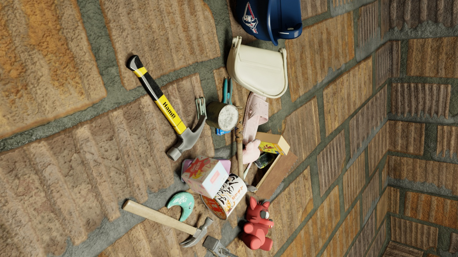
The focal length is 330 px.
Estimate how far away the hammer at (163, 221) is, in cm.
99.1
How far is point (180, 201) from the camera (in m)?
1.024
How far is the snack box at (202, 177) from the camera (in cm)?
100.4
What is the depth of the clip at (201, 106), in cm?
105.5
